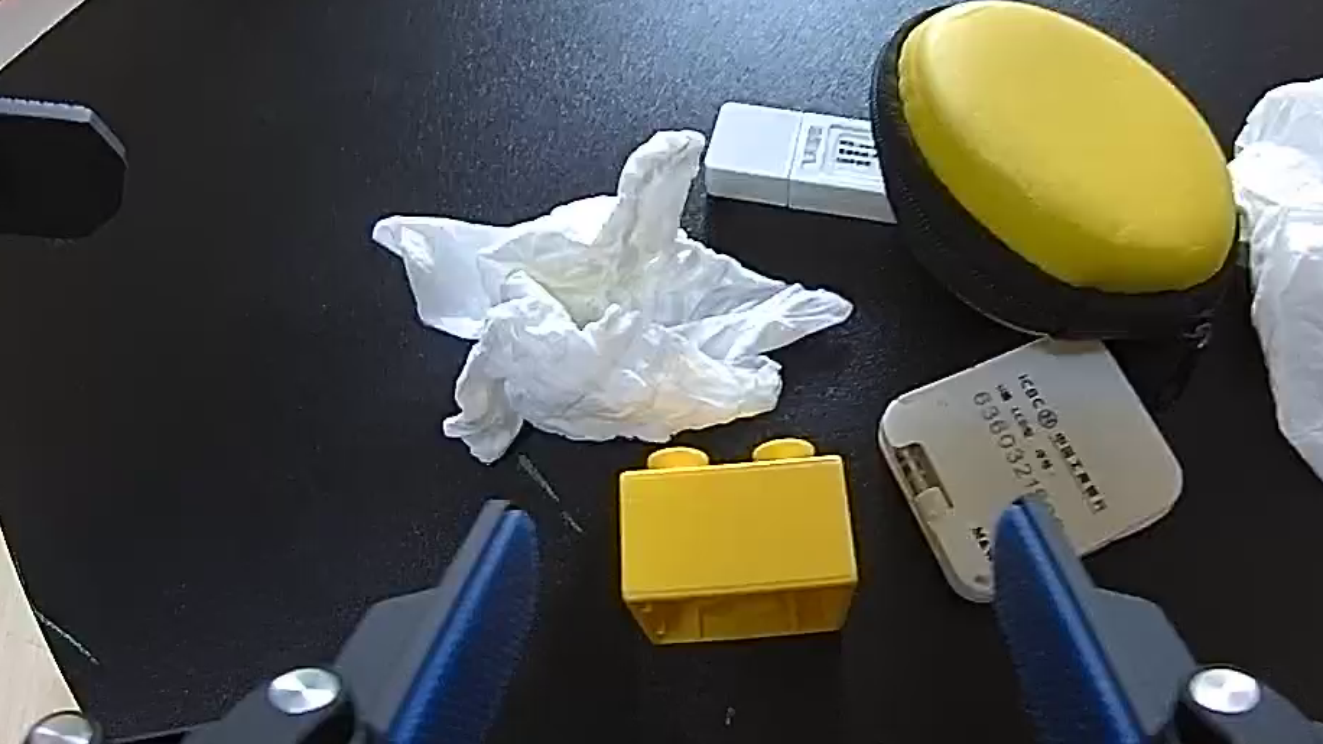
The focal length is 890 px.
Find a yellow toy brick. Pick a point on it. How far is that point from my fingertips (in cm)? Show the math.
Where the fingertips would meet: pixel (765, 542), depth ≈ 12.9 cm
Yellow toy brick: pixel (730, 549), depth ≈ 11.4 cm
Forward = object depth - fingertip depth = 11.4 - 12.9 = -1.5 cm
Right of the fingertips ≈ -0.5 cm
Down from the fingertips ≈ -0.3 cm
Total distance = sqrt(forward^2 + right^2 + down^2) = sqrt((-1.5)^2 + (-0.5)^2 + (-0.3)^2) = 1.6 cm
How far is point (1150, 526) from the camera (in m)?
0.145
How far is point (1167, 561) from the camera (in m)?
0.141
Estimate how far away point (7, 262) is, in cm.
18.3
